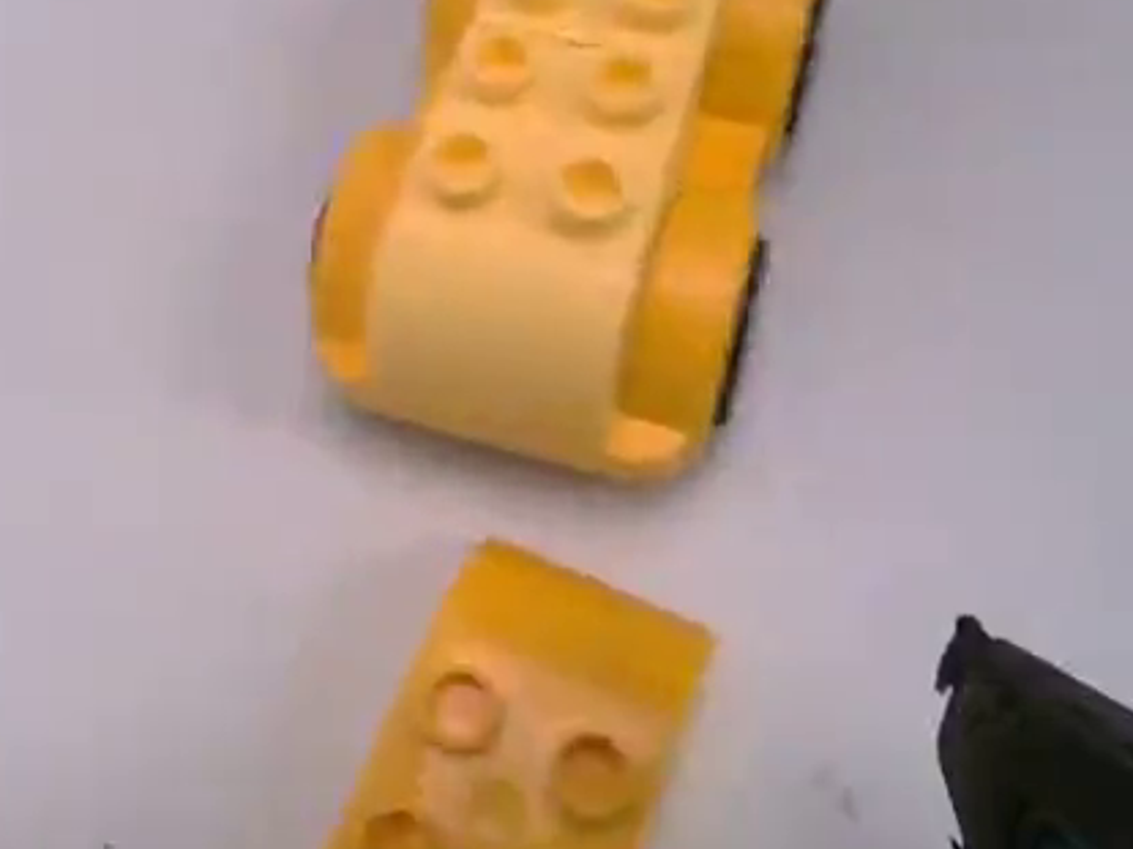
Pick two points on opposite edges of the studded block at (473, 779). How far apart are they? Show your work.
True size ≈ 3.2 cm
Endpoints: (374, 740), (643, 847)
Apparent size = √((643 − 374)² + (847 − 740)²) = 289 px
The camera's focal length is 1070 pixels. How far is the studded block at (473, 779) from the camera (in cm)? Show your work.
Depth = focal length × true size / apparent size = 1070 × 3.2 / 289 = 11.8 cm
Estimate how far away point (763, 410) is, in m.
0.156
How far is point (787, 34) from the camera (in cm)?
14.7
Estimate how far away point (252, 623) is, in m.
0.153
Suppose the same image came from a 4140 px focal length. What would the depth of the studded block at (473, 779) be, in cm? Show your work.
Depth = focal length × true size / apparent size = 4140 × 3.2 / 289 = 45.8 cm
